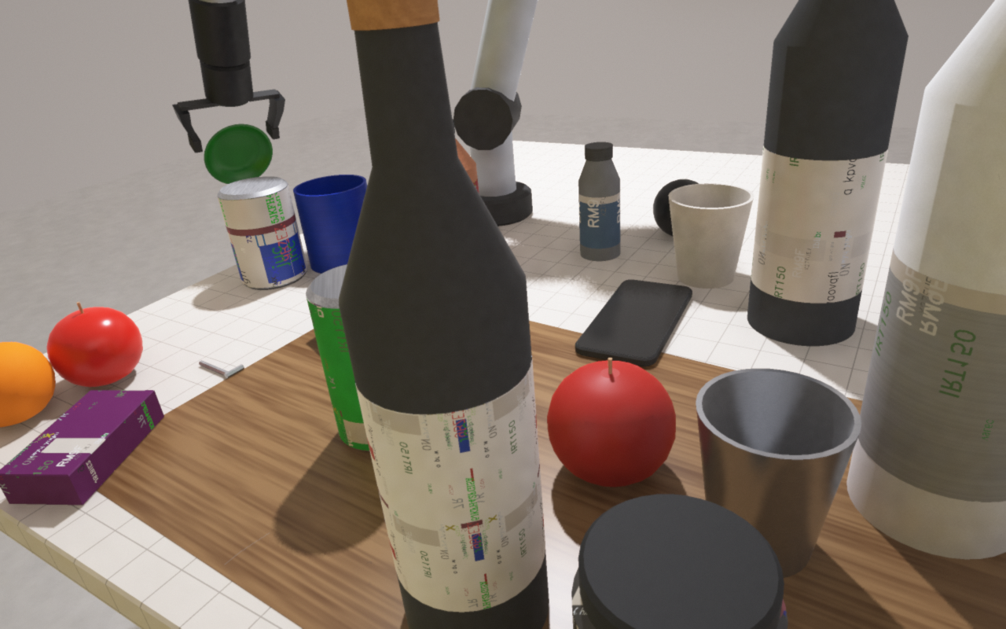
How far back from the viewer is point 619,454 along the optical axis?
389 millimetres

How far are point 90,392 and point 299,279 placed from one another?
274mm

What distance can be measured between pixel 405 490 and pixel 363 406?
0.129 feet

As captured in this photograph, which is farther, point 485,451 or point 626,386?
point 626,386

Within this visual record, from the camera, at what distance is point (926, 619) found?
32.9 cm

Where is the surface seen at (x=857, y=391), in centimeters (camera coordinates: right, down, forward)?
(26.1, 5.7, 49.8)

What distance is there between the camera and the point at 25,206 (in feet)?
13.725

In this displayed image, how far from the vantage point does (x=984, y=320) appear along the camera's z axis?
30.1 centimetres

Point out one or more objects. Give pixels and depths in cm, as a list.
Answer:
- bottle (441, 348): 24.4 cm
- can (263, 232): 71.8 cm

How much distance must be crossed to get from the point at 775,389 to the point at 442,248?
22.7 cm

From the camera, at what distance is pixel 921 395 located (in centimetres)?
33.3

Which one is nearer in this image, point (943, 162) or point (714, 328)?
point (943, 162)

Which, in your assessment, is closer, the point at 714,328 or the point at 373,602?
the point at 373,602

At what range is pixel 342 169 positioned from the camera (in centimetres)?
435.9

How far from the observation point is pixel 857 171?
48.9 cm

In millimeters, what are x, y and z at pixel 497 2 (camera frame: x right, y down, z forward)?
(-7, -354, 767)

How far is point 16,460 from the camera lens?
461 mm

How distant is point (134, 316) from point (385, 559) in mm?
481
